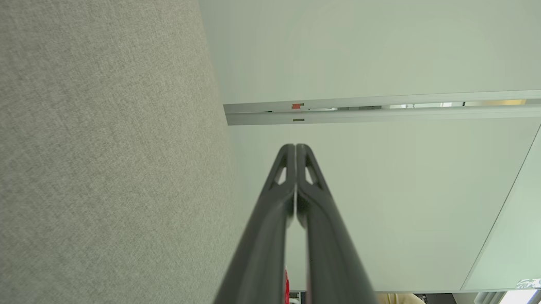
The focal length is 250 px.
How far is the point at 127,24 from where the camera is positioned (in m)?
0.20

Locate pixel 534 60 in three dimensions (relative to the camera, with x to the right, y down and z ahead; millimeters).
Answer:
(688, -239, 587)

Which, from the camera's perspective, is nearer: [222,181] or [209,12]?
[222,181]

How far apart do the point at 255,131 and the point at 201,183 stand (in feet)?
1.65

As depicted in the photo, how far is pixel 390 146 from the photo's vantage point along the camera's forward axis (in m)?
0.78

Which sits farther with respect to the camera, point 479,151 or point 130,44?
point 479,151

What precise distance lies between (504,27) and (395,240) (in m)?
0.81

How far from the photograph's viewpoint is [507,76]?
0.62 m

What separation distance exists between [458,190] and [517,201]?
0.22m

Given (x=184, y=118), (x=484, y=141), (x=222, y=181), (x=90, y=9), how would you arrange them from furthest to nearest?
(x=484, y=141), (x=222, y=181), (x=184, y=118), (x=90, y=9)

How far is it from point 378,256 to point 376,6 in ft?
3.19

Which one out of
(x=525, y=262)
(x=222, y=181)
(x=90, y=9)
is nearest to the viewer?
(x=90, y=9)

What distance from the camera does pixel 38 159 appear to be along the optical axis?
14.1 cm

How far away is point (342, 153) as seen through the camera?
32.32 inches

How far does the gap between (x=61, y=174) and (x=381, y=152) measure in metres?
0.81

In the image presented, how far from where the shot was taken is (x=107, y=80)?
0.601 ft

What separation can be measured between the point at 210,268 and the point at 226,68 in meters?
0.54

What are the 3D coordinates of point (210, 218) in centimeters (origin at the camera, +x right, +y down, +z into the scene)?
(-8.1, 9.0, 35.2)

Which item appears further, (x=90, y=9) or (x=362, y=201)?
(x=362, y=201)

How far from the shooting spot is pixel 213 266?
359 mm

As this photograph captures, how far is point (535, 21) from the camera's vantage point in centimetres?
54.2

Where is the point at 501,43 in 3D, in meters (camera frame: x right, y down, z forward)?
(0.586, -0.275, 0.579)

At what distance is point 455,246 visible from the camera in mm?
994
